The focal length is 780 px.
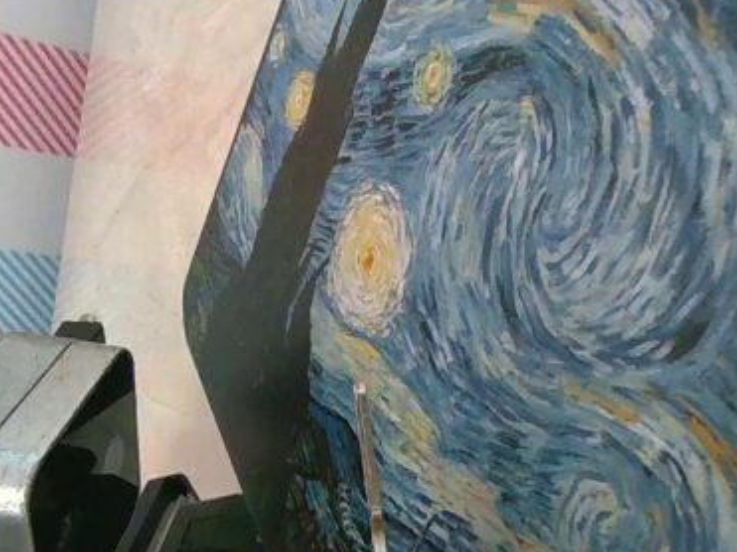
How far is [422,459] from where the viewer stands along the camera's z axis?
10.7cm

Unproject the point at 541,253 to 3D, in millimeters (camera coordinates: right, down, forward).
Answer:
(20, -3, 92)

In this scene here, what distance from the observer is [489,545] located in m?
0.095

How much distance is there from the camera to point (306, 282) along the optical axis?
13.9cm

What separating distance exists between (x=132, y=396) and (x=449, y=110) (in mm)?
87

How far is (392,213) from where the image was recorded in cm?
11.9

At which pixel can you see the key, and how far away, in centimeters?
(372, 481), 11.1 centimeters

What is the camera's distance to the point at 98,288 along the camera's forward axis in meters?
0.534

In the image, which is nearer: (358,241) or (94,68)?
(358,241)

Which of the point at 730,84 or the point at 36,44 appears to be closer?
the point at 730,84

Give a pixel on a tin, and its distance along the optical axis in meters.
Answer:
(650,243), 0.079 meters

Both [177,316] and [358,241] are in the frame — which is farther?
[177,316]

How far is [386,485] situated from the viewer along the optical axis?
0.374ft

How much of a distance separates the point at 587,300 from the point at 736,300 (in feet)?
0.058

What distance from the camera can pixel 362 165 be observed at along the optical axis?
127 mm

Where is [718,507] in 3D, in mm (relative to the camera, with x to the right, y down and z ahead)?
(32, 21, 70)

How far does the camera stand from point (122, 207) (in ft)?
1.648

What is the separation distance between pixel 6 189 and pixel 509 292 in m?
0.647

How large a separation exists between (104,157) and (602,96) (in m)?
0.512
